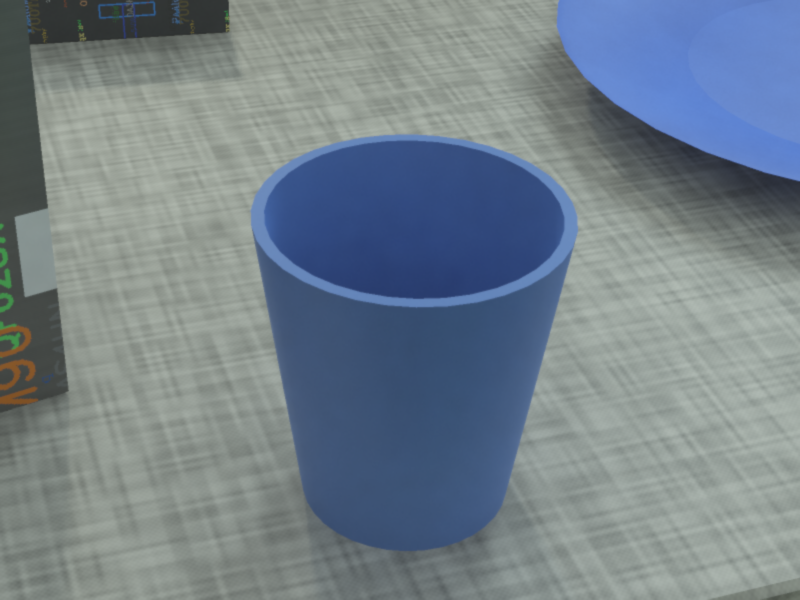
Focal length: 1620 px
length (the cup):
9.8 cm
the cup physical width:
6.4 cm
